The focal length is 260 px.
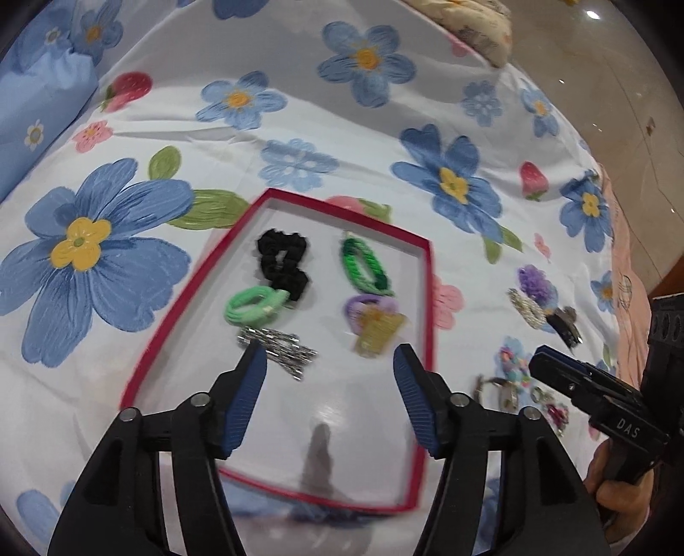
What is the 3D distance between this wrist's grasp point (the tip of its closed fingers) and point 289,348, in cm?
8.9

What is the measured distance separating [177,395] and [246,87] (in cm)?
45.1

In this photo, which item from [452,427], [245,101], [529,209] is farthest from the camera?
[529,209]

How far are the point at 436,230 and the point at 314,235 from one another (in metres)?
0.185

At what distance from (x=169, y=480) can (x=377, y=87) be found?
22.45 inches

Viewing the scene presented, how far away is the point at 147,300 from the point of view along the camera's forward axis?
7.49 inches

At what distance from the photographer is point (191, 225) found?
0.817 feet

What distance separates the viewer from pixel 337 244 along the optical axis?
30.0cm

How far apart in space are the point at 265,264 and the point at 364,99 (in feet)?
1.160

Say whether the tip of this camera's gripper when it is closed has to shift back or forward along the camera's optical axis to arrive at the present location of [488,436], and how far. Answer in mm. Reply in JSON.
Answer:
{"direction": "back", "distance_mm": 77}

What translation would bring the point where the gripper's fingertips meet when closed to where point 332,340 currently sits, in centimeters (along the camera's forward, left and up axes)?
(9.6, -0.3, -1.7)

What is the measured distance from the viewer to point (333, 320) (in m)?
0.239

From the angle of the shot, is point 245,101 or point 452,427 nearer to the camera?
point 452,427

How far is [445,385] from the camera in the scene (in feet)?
0.260

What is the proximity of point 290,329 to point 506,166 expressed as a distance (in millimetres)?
619

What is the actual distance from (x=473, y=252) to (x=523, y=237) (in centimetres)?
25.8

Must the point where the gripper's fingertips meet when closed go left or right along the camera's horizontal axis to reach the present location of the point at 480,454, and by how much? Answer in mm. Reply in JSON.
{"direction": "right", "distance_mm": 39}

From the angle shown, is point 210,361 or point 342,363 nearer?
point 210,361

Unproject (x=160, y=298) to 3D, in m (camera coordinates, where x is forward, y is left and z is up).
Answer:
(0.197, 0.149, -0.015)

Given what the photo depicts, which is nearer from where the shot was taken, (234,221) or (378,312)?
(378,312)

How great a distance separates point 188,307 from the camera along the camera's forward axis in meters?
0.199

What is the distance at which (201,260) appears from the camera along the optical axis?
23.3 cm

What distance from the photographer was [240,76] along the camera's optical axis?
33.2 centimetres

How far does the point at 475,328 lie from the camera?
27.9cm

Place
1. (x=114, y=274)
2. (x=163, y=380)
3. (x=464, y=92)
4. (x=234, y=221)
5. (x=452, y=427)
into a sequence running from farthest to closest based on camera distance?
(x=464, y=92)
(x=234, y=221)
(x=114, y=274)
(x=163, y=380)
(x=452, y=427)

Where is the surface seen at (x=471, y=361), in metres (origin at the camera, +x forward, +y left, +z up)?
(0.249, -0.155, -0.087)

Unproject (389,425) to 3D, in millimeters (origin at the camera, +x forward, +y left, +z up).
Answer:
(186, -48, -116)
